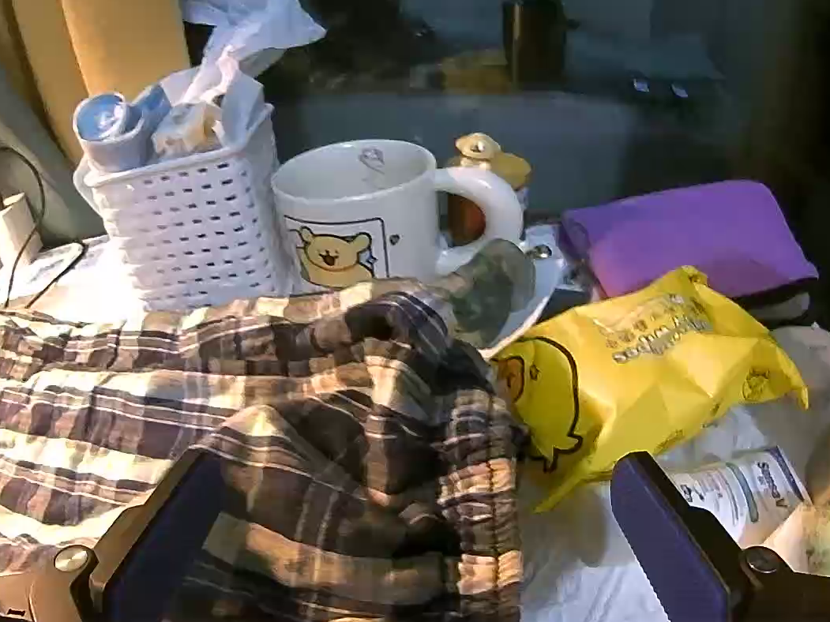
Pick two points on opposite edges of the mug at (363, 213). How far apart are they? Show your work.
Real span ≈ 13.4 cm
Opposite edges: (279, 221), (517, 199)
Span in the image = √((517 - 279)² + (221 - 199)²) = 239 px
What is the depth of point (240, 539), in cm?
12.1
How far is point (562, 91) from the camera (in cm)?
38.1
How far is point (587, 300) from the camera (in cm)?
27.3
